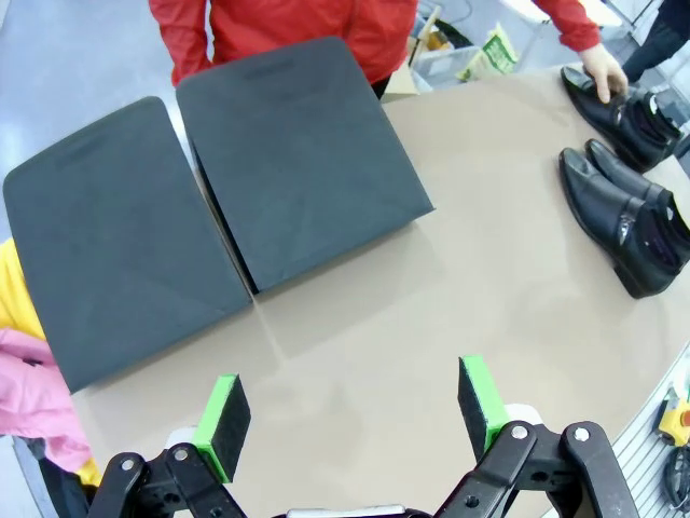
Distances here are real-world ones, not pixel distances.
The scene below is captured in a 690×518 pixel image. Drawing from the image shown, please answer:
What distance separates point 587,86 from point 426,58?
4.161 feet

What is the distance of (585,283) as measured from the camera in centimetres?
49.7

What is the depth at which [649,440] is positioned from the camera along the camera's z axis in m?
0.554

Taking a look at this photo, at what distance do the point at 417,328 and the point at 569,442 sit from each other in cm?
36.1

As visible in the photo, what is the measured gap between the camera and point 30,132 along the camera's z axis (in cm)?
151.4

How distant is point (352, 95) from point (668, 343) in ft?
2.063

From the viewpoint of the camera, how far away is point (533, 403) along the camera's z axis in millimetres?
427

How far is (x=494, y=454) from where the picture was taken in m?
0.083

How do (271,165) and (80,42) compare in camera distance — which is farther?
(80,42)

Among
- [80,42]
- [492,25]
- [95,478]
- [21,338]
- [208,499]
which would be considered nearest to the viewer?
[208,499]

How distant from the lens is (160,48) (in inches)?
71.27

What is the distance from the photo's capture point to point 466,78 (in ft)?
6.002

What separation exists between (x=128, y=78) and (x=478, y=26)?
2.246 meters

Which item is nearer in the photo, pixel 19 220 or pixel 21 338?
pixel 19 220

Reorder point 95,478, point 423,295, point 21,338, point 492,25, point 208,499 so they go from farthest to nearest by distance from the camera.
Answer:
point 492,25 > point 95,478 > point 21,338 > point 423,295 > point 208,499

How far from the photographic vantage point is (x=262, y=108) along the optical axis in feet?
1.293

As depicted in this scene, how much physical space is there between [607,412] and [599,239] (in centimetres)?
25.8

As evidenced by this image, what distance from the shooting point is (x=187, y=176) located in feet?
1.189

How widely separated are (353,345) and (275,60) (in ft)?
1.104

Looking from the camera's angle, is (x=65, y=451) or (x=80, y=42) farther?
(x=80, y=42)

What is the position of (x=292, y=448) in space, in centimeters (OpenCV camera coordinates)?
(-5.6, 19.1, 37.6)

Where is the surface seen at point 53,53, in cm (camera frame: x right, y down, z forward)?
(-190.0, -137.3, 173.2)

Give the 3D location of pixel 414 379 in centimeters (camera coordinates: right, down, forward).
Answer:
(7.6, 12.7, 42.0)
